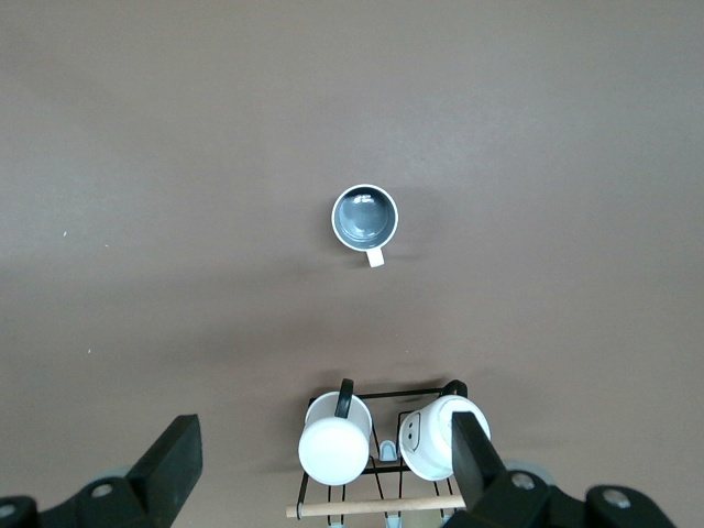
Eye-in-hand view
> Grasp planning: width of the cup at pixel <365, 211>? [mm]
91mm
> Compute the depth of the cup at pixel <365, 211> in camera coordinates. [mm]
603mm
